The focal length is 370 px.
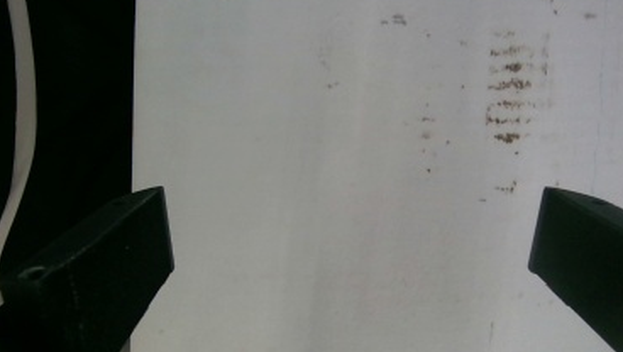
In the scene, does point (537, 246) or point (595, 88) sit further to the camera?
point (595, 88)

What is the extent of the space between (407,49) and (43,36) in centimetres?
28.6

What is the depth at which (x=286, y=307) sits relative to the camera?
0.236 metres

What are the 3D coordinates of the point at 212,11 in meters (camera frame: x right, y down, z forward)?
(-0.060, -0.101, 0.225)

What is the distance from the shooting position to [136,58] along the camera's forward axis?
22.5cm

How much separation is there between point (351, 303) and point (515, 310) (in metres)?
0.111

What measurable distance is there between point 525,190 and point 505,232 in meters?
0.031

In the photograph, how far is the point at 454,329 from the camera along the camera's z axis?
24.1 cm

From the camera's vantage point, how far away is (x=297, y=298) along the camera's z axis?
0.236 meters

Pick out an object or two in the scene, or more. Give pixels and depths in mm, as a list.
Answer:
- sheet [314,229]: 234 mm

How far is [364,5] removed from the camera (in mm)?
228

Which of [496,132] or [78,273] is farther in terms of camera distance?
[496,132]

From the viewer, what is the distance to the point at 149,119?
22.7 centimetres

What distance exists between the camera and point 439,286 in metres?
0.239

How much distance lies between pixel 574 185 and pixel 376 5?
0.174m

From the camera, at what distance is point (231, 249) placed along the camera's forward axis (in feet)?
0.764

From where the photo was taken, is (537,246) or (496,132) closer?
(537,246)

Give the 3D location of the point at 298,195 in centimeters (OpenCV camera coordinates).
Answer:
(-0.8, 1.2, 23.3)
